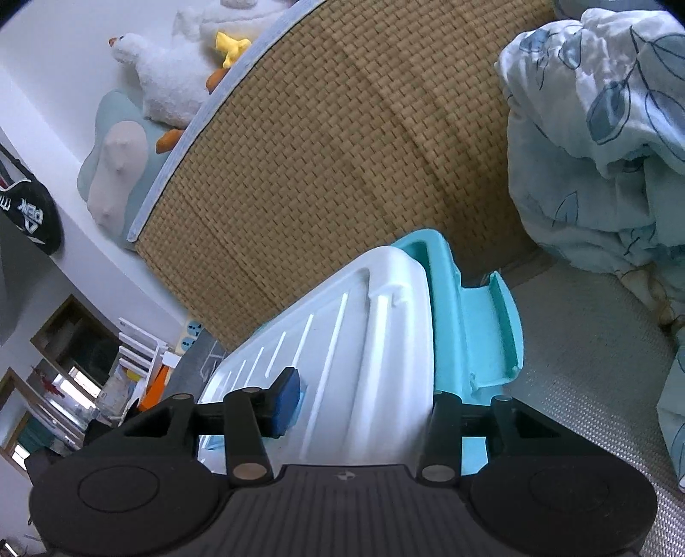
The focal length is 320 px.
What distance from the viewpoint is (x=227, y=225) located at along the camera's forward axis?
47.1cm

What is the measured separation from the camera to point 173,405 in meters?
0.081

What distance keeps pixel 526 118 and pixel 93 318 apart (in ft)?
14.094

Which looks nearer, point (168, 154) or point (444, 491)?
point (444, 491)

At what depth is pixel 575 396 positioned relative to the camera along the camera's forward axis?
8.04 inches

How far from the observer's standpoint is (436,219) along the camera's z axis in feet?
1.276

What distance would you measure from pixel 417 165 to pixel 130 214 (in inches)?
22.14

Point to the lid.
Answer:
(364, 326)

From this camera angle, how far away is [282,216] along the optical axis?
0.447 meters

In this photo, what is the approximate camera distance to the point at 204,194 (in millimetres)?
446

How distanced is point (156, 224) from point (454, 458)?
1.943ft

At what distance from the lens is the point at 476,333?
17.9 centimetres

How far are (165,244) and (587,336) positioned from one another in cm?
63.5

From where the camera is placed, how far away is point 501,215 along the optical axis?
35.1cm

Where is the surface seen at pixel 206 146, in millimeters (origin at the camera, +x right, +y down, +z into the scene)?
(-201, -233, 398)

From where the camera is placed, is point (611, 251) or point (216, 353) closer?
point (611, 251)

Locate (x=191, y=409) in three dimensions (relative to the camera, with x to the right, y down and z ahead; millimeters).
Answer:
(-44, 30, 81)

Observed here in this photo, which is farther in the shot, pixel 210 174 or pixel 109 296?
pixel 109 296
